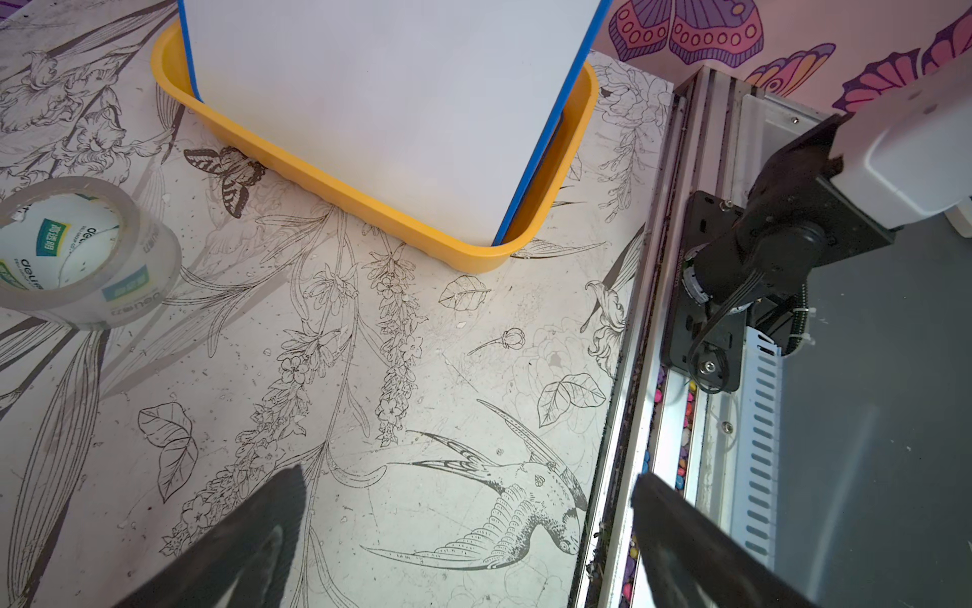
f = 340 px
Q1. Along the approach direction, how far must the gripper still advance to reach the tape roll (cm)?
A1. 21 cm

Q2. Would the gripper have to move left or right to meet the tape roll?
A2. left

